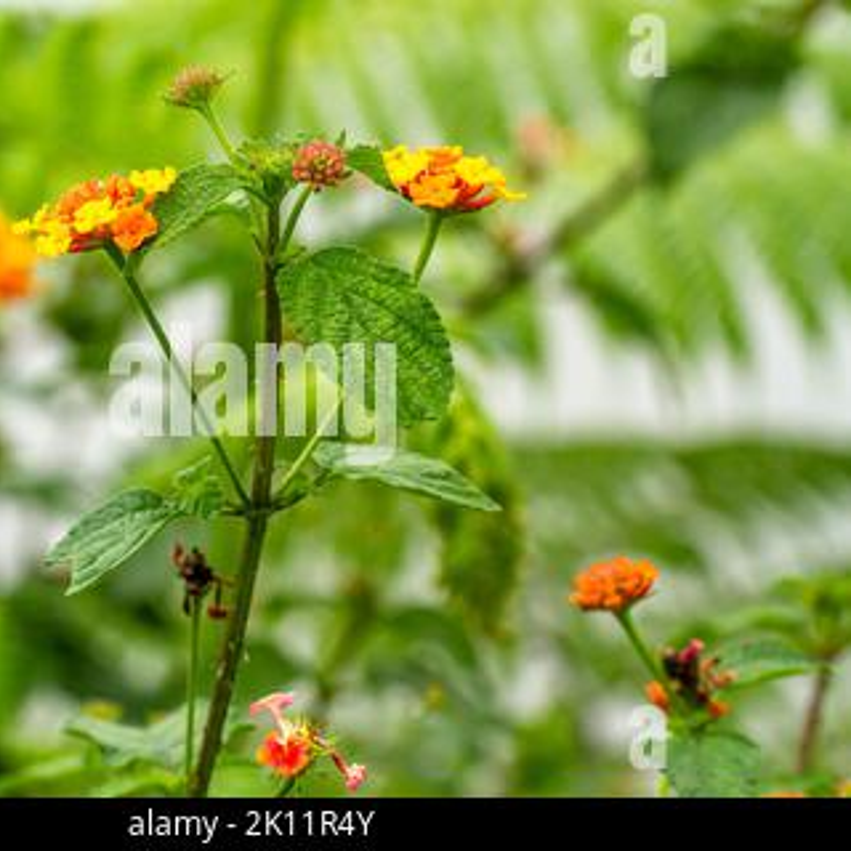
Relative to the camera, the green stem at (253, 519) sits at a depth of 24.8 inches.
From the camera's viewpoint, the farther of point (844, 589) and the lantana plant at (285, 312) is point (844, 589).
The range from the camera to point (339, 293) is 23.7 inches.
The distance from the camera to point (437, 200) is 23.9 inches.
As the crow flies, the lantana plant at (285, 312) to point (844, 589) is 8.4 inches.
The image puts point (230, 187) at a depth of 23.7 inches.
